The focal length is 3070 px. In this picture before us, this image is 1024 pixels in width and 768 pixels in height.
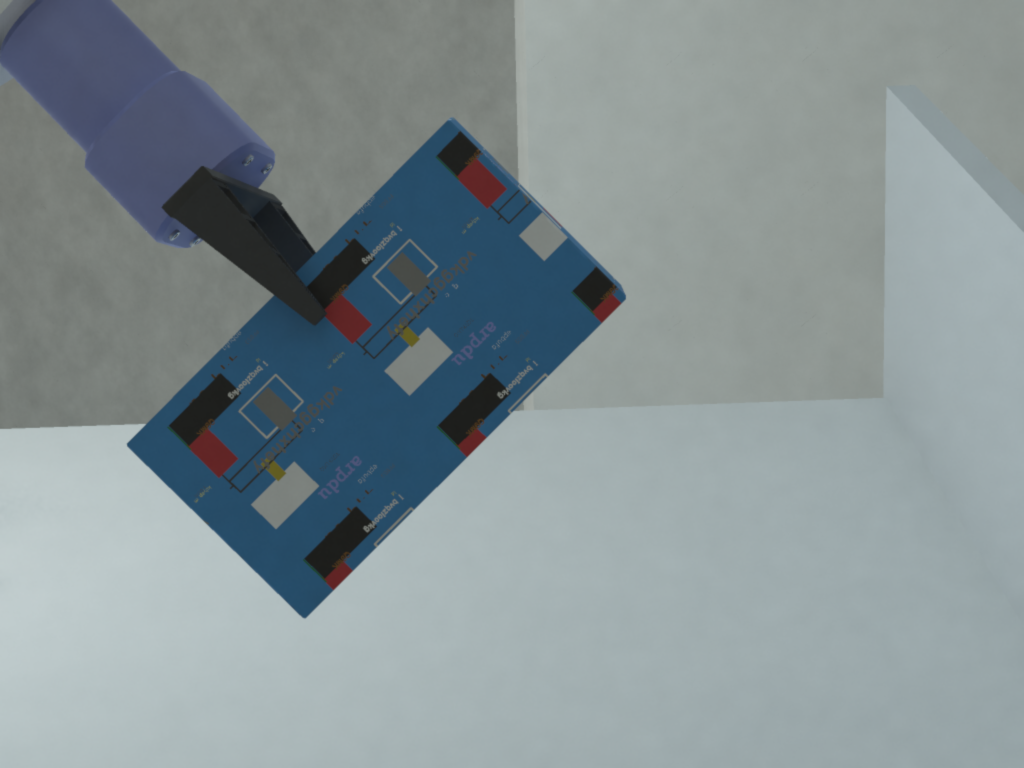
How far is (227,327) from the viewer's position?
4.374 meters

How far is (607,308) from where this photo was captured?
3.743ft

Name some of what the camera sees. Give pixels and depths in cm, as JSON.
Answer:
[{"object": "box", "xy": [379, 369], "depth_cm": 114.4}]

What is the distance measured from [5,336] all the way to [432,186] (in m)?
3.574

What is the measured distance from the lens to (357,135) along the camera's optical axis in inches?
163.67

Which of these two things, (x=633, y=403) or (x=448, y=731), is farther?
(x=633, y=403)

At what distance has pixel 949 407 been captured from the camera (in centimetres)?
194.1

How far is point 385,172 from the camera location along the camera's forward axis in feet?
13.598

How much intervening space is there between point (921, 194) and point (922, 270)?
0.050 meters

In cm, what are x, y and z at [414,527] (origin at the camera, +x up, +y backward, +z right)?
(-9.0, -193.1, -6.1)

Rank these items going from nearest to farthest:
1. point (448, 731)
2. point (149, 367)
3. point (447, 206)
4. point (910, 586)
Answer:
point (447, 206) → point (448, 731) → point (910, 586) → point (149, 367)

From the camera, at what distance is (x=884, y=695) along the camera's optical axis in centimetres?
163.7

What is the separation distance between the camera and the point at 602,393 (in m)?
2.615

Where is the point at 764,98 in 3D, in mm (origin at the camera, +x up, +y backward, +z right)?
(237, -2553, 210)

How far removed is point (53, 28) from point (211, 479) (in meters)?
0.183

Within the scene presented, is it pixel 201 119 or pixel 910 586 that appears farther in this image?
pixel 910 586

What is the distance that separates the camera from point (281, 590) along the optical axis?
3.781 ft

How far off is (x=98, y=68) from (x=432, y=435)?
189 millimetres
